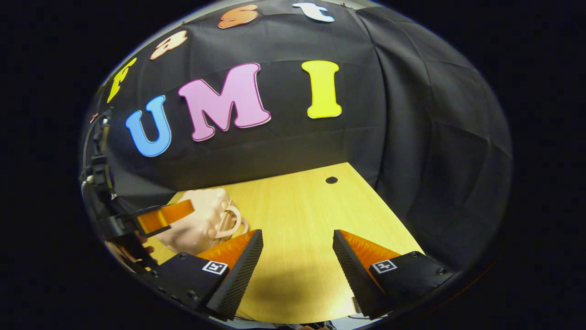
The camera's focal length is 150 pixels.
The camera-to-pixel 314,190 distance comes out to 595 mm.
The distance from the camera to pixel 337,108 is 577 mm.
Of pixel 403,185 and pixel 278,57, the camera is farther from pixel 403,185.
